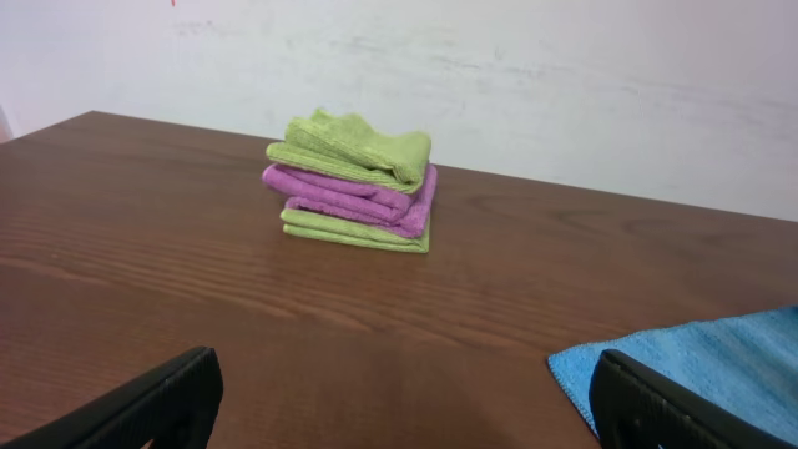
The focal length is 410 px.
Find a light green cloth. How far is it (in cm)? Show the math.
Position in the image: (333, 147)
Edges: (287, 131), (426, 166)
Apparent size = sqrt((426 - 287)**2 + (166 - 131)**2) = 143 px
Real size ~ 14.3 cm
Depth = focal length * real size / apparent size = 410 * 14.3 / 143 = 41.0 cm
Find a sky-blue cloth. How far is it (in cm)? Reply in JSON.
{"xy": [730, 356], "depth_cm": 34.6}
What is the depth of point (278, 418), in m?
0.254
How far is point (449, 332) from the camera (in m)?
0.335
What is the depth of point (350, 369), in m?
0.292
